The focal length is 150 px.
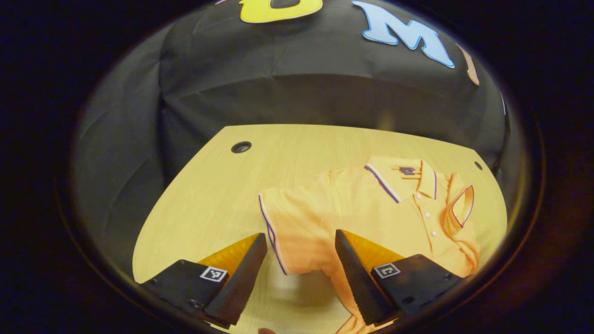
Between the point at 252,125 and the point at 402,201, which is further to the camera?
the point at 252,125

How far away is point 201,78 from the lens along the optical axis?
432 mm

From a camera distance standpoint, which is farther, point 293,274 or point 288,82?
point 288,82

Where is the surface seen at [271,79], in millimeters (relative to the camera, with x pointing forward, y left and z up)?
(421, 87, 331)

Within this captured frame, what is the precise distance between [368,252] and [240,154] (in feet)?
1.206

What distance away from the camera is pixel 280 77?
413 millimetres

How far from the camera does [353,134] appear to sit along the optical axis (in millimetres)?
433

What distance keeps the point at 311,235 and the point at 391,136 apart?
441 mm

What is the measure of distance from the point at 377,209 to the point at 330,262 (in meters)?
0.127

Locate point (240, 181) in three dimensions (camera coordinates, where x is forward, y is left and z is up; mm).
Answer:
(299, 120, -34)

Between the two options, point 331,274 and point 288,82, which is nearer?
point 331,274

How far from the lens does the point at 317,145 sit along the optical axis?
1.278 ft

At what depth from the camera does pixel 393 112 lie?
41.4cm

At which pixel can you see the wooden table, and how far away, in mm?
(209, 205), 250 mm

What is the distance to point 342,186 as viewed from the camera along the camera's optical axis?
27.5cm

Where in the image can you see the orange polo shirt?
(374, 218)

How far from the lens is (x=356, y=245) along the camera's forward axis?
10.6cm

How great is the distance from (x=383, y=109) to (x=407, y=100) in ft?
0.363

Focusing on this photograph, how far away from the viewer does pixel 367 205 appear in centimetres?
23.3
